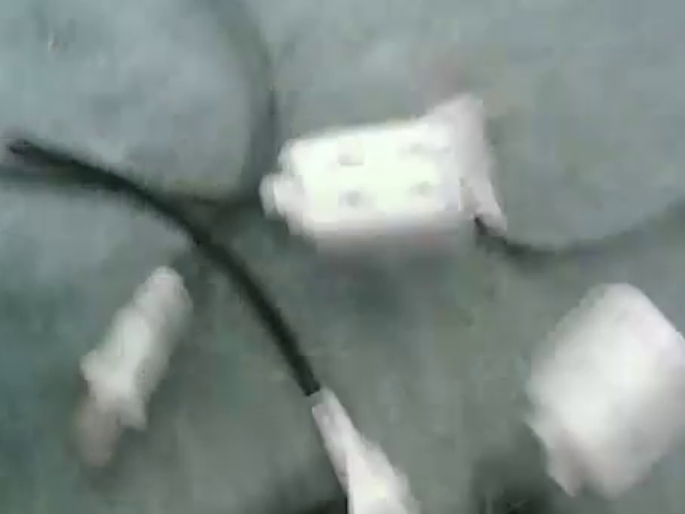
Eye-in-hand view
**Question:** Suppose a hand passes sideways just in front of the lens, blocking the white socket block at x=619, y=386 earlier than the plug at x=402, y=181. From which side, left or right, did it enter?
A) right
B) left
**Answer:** A

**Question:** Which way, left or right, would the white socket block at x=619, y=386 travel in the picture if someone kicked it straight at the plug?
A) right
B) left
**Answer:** B

